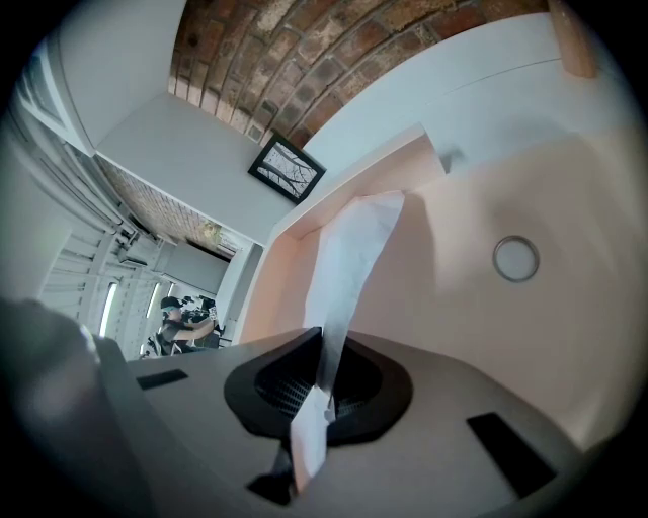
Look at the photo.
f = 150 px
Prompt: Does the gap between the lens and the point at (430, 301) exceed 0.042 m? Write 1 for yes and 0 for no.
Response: 1

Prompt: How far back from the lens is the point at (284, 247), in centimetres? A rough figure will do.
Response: 19 cm

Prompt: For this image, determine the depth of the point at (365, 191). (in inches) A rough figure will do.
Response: 5 in

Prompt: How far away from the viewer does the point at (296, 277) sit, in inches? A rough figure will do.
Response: 7 in

